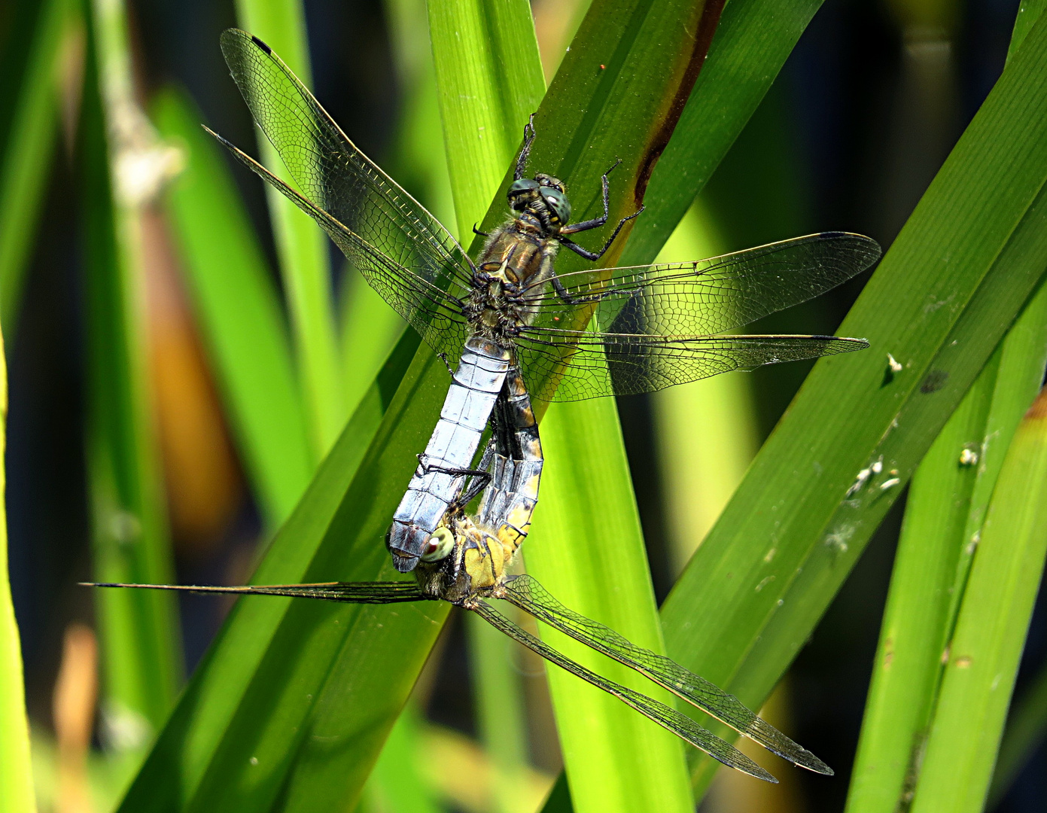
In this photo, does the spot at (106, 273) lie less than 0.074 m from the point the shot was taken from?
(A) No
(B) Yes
A
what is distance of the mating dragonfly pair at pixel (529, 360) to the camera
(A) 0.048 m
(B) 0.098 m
B
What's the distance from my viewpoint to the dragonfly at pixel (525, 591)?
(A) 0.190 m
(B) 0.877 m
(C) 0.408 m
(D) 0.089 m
D
